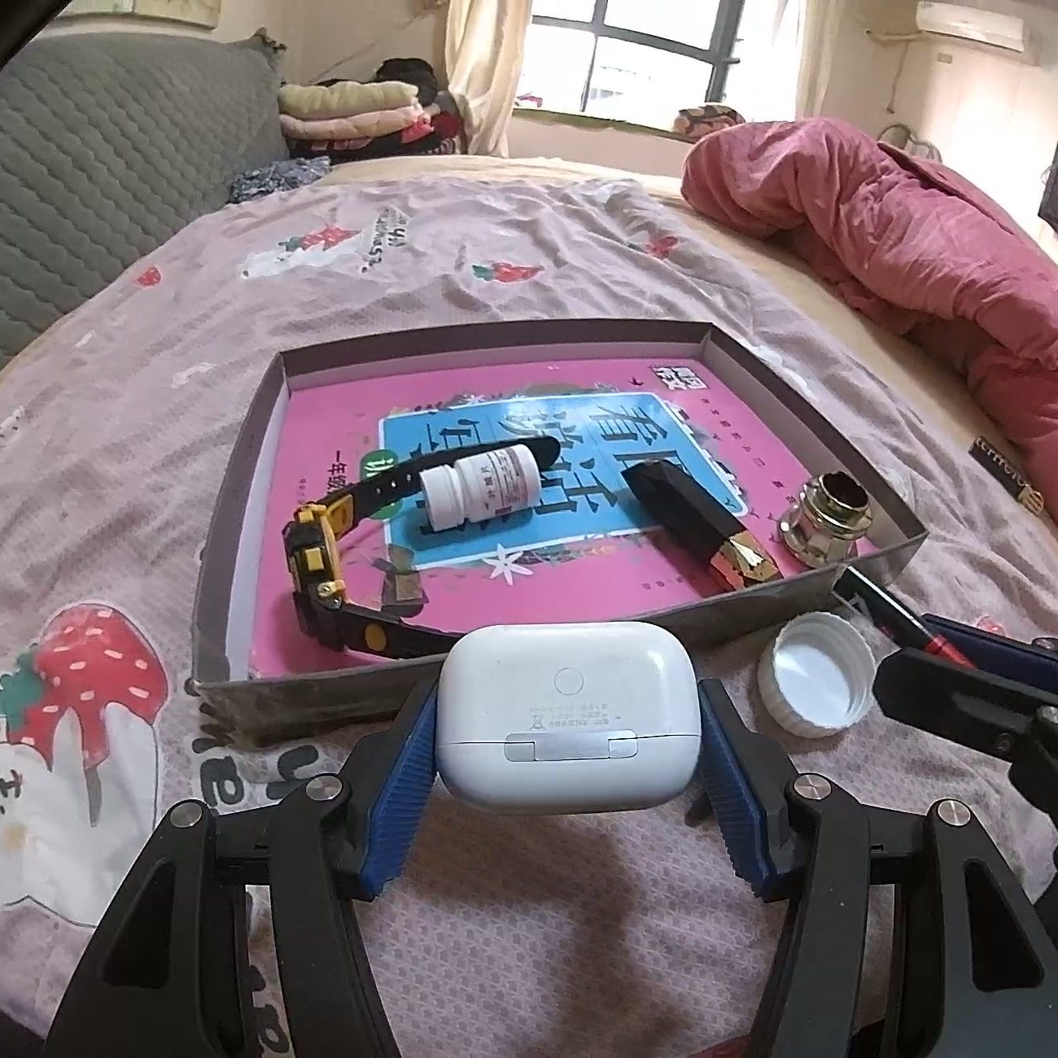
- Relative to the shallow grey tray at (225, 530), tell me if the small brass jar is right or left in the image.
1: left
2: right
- 2
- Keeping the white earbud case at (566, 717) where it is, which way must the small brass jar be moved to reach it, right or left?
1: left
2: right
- 1
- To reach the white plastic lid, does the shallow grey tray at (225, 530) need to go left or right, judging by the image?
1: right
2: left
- 1
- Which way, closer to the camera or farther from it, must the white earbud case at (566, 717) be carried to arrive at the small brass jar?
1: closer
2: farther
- 2
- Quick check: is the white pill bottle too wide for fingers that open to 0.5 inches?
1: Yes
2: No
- 1
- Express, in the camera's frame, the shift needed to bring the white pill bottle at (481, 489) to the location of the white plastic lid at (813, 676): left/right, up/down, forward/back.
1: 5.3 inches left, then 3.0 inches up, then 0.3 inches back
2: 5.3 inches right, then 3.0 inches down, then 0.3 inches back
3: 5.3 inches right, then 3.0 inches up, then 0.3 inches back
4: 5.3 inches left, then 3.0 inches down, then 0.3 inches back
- 2
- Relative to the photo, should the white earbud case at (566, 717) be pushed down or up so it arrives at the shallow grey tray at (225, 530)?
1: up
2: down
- 1
